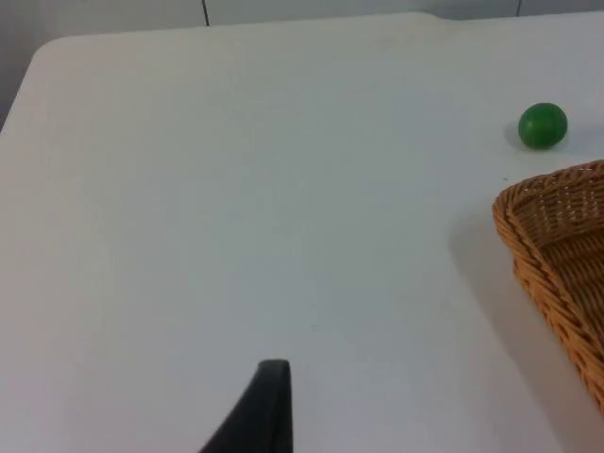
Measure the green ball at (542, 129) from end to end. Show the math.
True span ≈ 4.4 cm
Edges: (542, 103), (542, 148)
Span in pixels = 148 - 103 = 45 px
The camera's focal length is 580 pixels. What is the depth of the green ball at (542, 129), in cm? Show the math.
Depth = focal length · true span / span in pixels = 580 · 4.4 / 45 = 56.7 cm
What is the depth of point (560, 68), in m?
0.678
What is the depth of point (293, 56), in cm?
72.0
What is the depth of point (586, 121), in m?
0.613
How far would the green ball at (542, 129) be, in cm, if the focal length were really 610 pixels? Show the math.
Depth = focal length · true span / span in pixels = 610 · 4.4 / 45 = 59.6 cm
